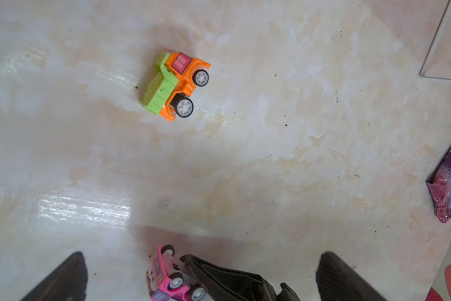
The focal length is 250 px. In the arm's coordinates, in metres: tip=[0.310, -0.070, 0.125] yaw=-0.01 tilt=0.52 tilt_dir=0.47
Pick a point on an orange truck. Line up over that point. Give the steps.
Orange truck: pixel (180, 70)
Where the gripper would land: (132, 155)
Gap right in the picture: about 0.029 m
Gap up in the picture: about 0.061 m
Picture right, in the arm's axes = (cos(yaw), sin(yaw)) = (cos(-0.01), sin(-0.01)) = (1.000, -0.010)
Picture up, in the arm's axes = (-sin(yaw), cos(yaw)) = (0.010, 1.000)
Move = gap right * picture right + gap up * picture up = 0.029 * (1.000, -0.010) + 0.061 * (0.010, 1.000) = (0.030, 0.061) m
New position = tip + move = (0.310, -0.070) + (0.030, 0.061) = (0.340, -0.009) m
Distance to move = sqrt(0.030^2 + 0.061^2) = 0.068 m
Already lined up (within 0.02 m)? 0.068 >= 0.02, so no
